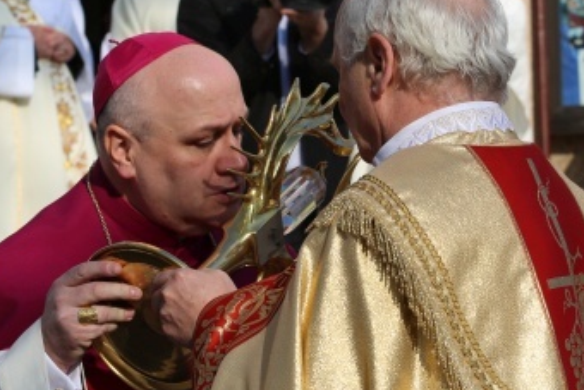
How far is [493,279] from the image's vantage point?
11.3 feet

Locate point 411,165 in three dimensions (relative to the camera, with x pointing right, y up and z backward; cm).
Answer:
(19, 5, -348)

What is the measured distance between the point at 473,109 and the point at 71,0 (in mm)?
6652

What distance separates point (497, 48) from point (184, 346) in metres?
0.71

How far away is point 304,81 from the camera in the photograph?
7.06 m

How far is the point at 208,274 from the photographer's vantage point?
3.70 metres

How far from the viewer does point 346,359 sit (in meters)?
3.37

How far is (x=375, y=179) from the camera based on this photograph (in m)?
3.48

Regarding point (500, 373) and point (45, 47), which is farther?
point (45, 47)

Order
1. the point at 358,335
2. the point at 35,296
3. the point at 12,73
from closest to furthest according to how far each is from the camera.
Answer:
the point at 358,335, the point at 35,296, the point at 12,73

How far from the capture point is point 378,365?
11.0 ft

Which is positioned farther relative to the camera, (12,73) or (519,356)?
(12,73)

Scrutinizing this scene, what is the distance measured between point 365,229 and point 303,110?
2.10ft

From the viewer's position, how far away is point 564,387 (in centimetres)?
347

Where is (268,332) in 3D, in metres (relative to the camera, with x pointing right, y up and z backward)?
(-0.04, -0.21, -3.46)

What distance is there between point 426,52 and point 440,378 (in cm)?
52

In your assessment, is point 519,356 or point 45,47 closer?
point 519,356

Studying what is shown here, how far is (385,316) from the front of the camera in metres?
3.39

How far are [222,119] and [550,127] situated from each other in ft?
22.9

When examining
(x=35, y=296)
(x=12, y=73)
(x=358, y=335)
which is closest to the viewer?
(x=358, y=335)

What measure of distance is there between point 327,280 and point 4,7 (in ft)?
20.2

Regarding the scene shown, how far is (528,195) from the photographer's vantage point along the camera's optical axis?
3.55 m

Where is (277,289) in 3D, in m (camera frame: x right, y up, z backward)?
(-0.02, -0.15, -3.57)
